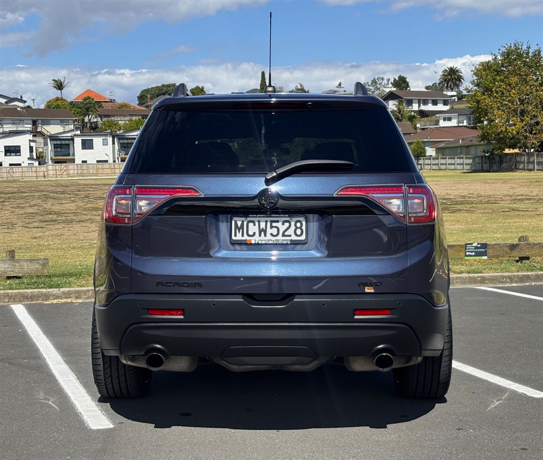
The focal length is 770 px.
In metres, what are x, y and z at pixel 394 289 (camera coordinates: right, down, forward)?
(0.65, 0.32, 4.08)

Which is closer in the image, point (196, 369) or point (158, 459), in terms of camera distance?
point (158, 459)

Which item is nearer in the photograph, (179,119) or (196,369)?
(179,119)

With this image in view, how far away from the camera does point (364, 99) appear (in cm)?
446

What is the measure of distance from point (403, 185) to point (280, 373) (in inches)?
89.5

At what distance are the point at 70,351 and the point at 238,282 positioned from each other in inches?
121

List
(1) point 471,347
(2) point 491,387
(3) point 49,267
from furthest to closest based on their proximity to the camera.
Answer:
(3) point 49,267 → (1) point 471,347 → (2) point 491,387

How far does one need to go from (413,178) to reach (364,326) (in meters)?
0.86

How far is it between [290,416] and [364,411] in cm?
48

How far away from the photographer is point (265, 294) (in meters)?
4.05

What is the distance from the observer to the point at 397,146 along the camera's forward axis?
14.2 ft

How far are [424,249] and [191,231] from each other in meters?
1.27

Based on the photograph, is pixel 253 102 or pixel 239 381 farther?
pixel 239 381

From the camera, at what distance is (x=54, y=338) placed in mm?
7129

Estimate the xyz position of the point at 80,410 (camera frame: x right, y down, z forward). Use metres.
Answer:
(-1.22, 1.15, 4.89)

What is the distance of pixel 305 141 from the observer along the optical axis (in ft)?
14.3

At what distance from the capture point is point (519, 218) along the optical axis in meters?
22.5

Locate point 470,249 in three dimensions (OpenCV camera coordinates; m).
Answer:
(2.98, 0.30, 11.48)

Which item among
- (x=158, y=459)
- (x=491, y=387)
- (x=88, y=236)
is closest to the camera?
(x=158, y=459)

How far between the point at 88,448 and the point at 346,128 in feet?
7.51

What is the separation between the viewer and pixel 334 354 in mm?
4141

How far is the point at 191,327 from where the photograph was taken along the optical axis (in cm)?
409

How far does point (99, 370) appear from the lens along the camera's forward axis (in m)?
4.85
